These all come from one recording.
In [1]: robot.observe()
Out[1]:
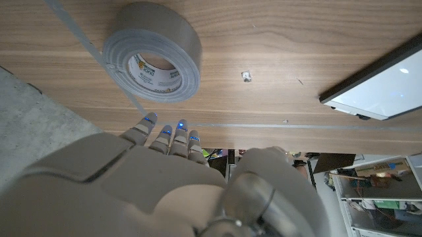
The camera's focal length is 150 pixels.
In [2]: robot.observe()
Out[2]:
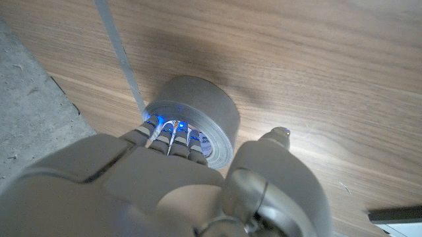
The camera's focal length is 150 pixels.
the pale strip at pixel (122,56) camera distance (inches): 8.7
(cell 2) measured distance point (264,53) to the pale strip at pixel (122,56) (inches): 8.0
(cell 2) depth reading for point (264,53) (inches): 6.0
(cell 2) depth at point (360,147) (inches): 7.6
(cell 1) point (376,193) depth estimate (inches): 64.7
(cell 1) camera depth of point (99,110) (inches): 18.9
